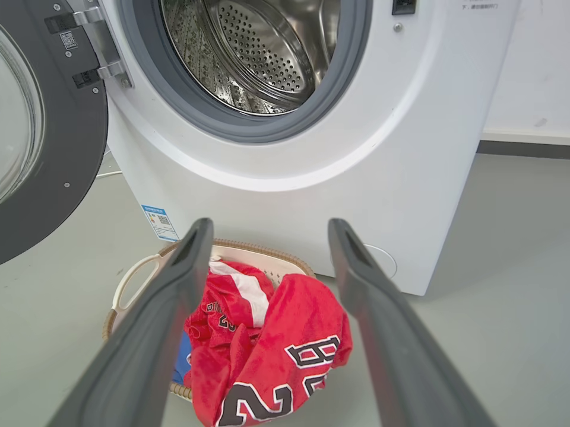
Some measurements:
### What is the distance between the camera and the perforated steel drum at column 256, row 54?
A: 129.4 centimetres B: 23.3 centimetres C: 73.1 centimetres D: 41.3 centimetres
C

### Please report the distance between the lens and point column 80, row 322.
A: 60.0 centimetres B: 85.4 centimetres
A

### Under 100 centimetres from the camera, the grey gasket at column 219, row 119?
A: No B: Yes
B

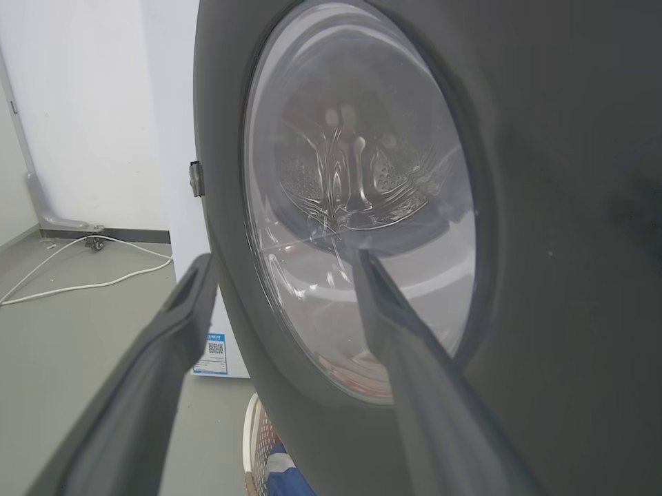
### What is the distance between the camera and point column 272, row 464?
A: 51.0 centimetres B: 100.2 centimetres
A

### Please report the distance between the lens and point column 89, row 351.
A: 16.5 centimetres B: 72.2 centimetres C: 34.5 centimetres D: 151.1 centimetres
B

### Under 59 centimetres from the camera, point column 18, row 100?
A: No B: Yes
A

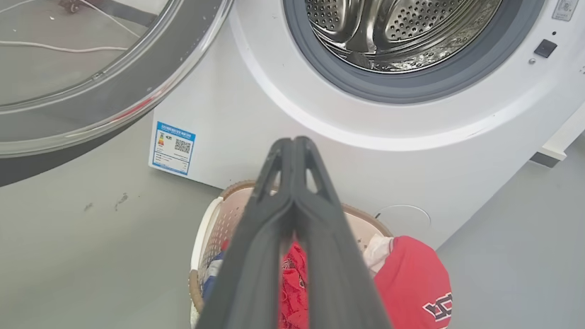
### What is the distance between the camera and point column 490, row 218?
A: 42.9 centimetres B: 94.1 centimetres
B

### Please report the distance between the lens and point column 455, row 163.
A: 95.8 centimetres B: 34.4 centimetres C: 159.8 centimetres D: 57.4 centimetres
D

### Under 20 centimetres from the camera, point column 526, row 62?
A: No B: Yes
A

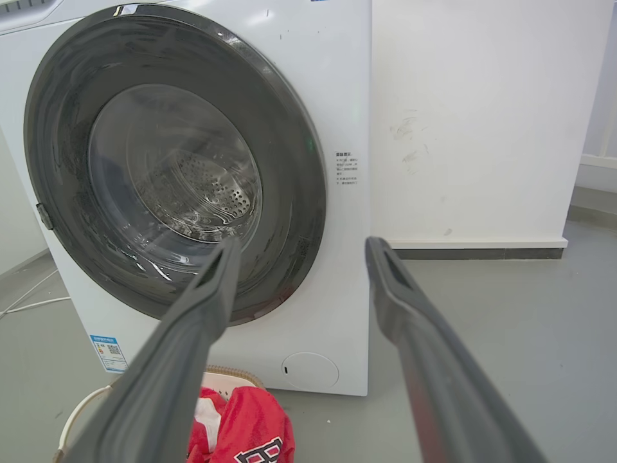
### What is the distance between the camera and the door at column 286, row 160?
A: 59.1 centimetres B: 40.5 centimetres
B

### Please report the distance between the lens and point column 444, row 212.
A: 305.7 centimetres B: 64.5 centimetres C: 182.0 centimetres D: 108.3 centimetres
D

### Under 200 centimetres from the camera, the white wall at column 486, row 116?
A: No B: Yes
B

